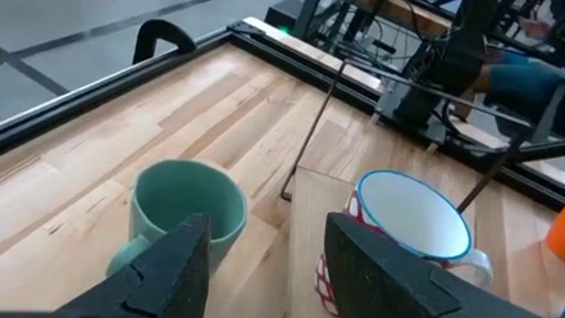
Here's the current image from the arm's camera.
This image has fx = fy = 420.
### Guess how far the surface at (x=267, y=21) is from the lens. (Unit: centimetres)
Around 231.1 cm

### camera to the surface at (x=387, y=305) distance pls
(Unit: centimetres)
Around 7.5 cm

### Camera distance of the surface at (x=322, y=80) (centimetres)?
Around 77.9 cm

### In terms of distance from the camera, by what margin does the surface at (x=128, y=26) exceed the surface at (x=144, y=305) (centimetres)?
Around 265.5 cm

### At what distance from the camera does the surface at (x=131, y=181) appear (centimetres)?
Around 43.3 cm

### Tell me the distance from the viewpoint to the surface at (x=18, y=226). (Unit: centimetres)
Around 34.2 cm

